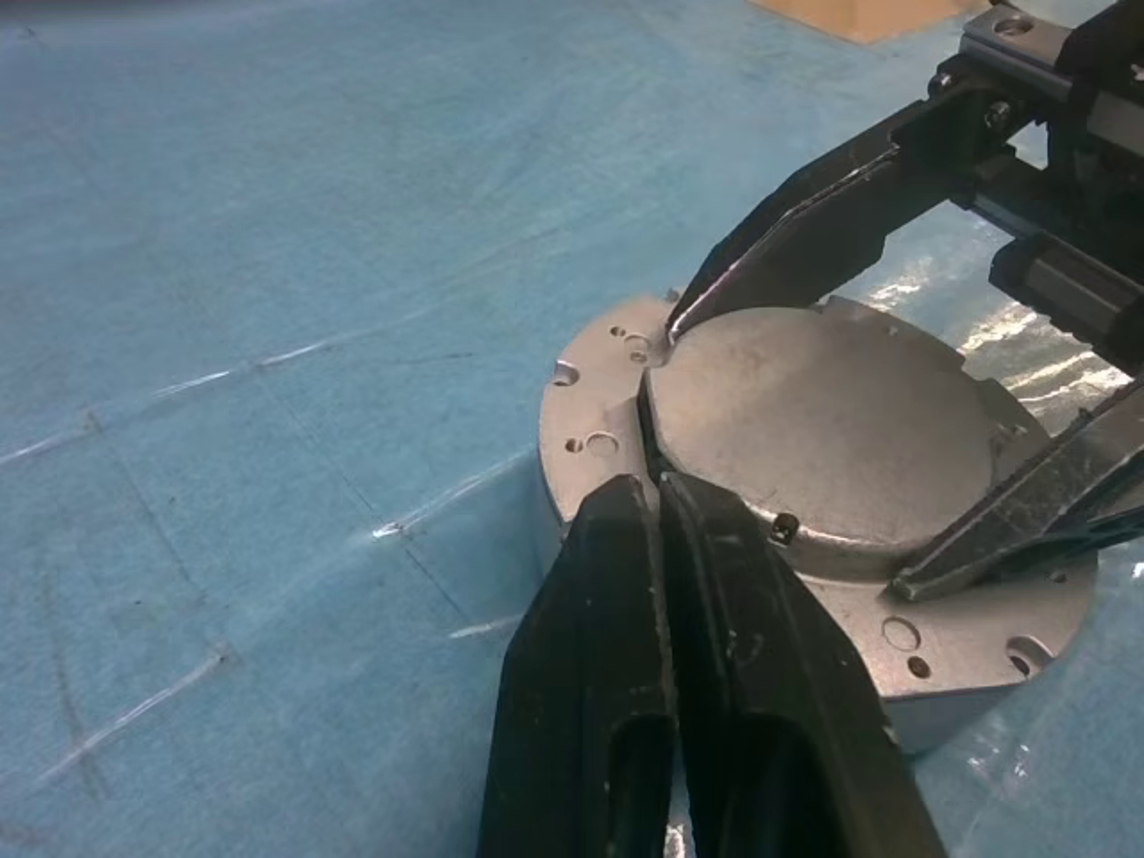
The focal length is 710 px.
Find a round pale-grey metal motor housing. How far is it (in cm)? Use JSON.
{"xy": [844, 420], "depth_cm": 11.4}
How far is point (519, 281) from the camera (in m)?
0.199
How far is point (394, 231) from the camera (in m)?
0.212
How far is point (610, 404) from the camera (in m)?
0.121
